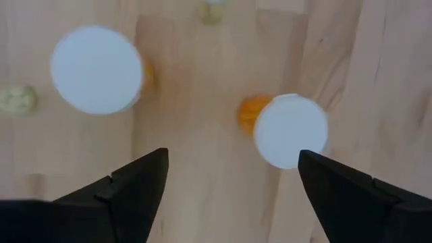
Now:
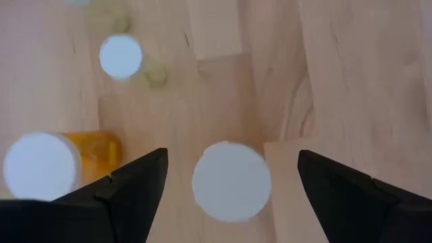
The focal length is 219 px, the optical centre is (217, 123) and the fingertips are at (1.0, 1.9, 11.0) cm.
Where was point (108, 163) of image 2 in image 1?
[147, 88]
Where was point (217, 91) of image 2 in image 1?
[267, 46]
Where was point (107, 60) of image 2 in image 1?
out of view
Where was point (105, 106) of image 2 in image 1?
[146, 24]
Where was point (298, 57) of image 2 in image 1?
[349, 36]
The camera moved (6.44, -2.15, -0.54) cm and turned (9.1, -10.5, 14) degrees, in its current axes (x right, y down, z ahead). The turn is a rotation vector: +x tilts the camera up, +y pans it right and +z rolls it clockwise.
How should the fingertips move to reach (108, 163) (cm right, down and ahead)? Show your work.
Match in image 1: (147, 88)
Lens distortion: small
With the camera's turn undone = (147, 88) rotated by (-9.1, 10.5, -14) degrees = (187, 136)
Parallax in x = 187 - 108 = 79 px
Pixels from centre = 187 - 217 = -30 px
Depth = (focal length * move right - pixels from centre * move ahead) / parallax = (219 * 6.44 - (-30) * (-0.54)) / 79 = (1410.36 - 16.2) / 79 = 1394.16 / 79 = 17.6 cm
Right of the camera = (x - centre x) * depth / focal length = (108 - 217) * 17.6 / 219 = -8.8 cm
Down from the camera = (y - centre y) * depth / focal length = (163 - 123) * 17.6 / 219 = 3.2 cm
Offset = (right, down, depth) - fingertips = (-8.8, 3.2, 17.6) - (1.0, 1.9, 11.0) = (-9.8, 1.3, 6.6) cm
Would closing now pinch that exact spot? no
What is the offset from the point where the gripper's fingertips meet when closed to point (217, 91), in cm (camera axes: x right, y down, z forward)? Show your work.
Match in image 1: (267, 46)
Lens distortion: small
With the camera's turn undone = (267, 46) rotated by (-9.1, 10.5, -14) degrees = (291, 66)
Parallax in x = 291 - 217 = 74 px
Pixels from centre = 291 - 217 = 74 px
Depth = (focal length * move right - pixels from centre * move ahead) / parallax = (219 * 6.44 - 74 * (-0.54)) / 74 = (1410.36 - (-39.96)) / 74 = 1450.32 / 74 = 19.6 cm
Right of the camera = (x - centre x) * depth / focal length = (217 - 217) * 19.6 / 219 = 0.0 cm
Down from the camera = (y - centre y) * depth / focal length = (91 - 123) * 19.6 / 219 = -2.9 cm
Offset = (right, down, depth) - fingertips = (0.0, -2.9, 19.6) - (1.0, 1.9, 11.0) = (-1.0, -4.8, 8.6) cm
Would closing now pinch that exact spot? no
